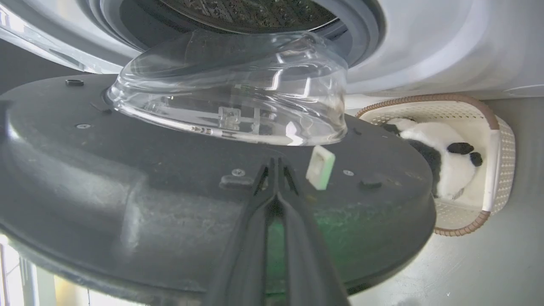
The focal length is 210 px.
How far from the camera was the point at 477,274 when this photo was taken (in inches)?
15.68

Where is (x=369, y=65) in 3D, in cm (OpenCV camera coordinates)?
(13.8, -11.9, 29.0)

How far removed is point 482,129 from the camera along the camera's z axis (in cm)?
35.8

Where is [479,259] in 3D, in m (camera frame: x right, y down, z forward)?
(0.423, 0.222, 0.398)

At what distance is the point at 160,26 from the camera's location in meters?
0.300

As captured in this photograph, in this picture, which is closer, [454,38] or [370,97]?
[454,38]

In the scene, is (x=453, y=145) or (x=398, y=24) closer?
(x=398, y=24)

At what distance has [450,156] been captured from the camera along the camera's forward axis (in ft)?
1.184

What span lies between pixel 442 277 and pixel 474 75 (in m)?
0.469

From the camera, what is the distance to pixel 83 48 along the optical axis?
28.4cm

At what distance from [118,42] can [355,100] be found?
468 mm

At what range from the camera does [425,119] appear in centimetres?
44.1

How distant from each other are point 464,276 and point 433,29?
52.3 cm

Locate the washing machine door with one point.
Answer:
(127, 204)

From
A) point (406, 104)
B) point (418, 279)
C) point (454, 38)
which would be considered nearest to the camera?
point (454, 38)

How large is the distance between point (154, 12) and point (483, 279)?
74.8 centimetres

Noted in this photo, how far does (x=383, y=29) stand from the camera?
19.2 centimetres

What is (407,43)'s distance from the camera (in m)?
0.210
